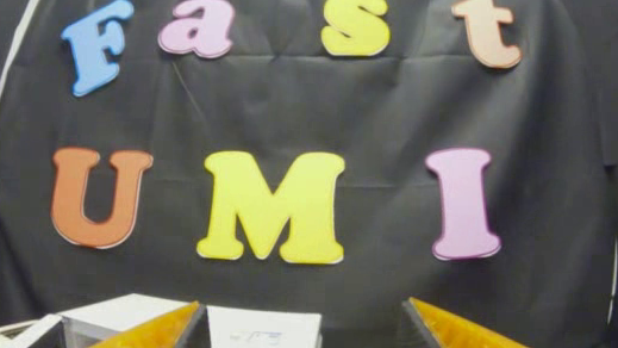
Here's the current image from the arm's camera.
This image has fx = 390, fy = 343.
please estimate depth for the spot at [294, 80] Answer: about 99 centimetres
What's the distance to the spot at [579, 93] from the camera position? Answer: about 89 centimetres
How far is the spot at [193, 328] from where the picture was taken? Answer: about 13 centimetres
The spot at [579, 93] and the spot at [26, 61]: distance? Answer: about 164 centimetres
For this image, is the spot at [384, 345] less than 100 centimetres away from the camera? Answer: yes
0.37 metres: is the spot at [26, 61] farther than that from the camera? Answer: yes
